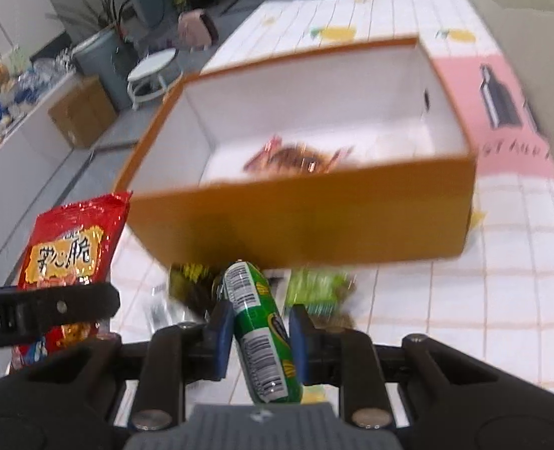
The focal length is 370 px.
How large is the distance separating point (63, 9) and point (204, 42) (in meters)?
0.893

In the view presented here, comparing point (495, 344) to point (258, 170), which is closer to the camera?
point (495, 344)

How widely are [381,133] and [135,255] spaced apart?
0.321 metres

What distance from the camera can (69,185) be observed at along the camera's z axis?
139.3 cm

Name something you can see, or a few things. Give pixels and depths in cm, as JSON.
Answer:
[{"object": "green tube-shaped snack", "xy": [261, 331], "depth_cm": 13.0}, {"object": "red packet", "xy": [294, 160], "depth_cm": 40.9}, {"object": "red snack bag", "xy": [68, 256], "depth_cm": 17.8}, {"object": "tablecloth", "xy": [494, 296], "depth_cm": 26.5}, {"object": "orange box", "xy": [309, 220], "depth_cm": 28.3}]

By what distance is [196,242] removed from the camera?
32.1 centimetres

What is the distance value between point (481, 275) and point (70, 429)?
31.0cm

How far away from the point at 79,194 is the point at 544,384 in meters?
1.484

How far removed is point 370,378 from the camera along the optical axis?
0.071 metres

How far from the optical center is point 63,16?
5.474 ft

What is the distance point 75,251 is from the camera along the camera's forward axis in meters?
0.178

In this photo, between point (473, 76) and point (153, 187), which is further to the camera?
point (473, 76)

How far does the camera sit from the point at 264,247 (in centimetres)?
31.5

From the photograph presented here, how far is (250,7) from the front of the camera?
94.67 inches

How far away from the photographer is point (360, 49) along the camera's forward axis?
371mm

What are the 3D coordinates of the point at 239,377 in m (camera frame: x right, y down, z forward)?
(-0.029, 0.123, 0.285)

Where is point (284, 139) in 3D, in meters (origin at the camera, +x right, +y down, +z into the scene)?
(0.009, -0.108, 0.470)

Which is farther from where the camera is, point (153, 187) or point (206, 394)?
point (153, 187)
